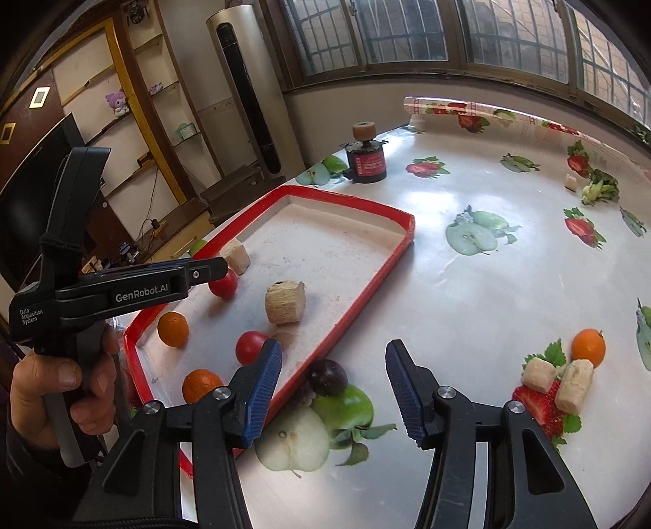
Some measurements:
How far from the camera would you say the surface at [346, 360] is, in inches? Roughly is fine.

Somewhere near 7 in.

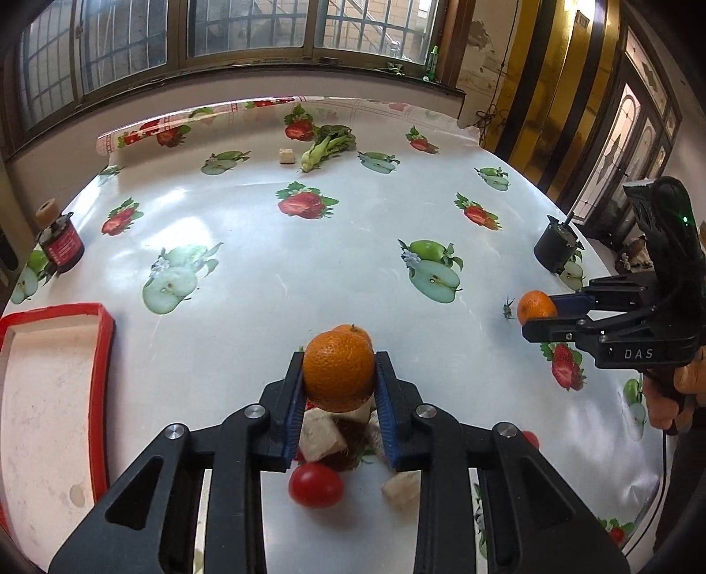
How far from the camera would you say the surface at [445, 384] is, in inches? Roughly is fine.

Somewhere near 8 in.

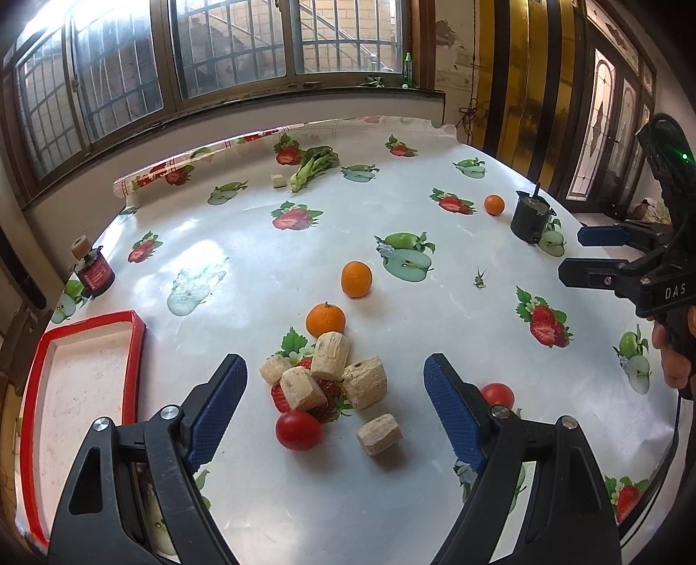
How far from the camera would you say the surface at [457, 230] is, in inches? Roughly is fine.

Somewhere near 14 in.

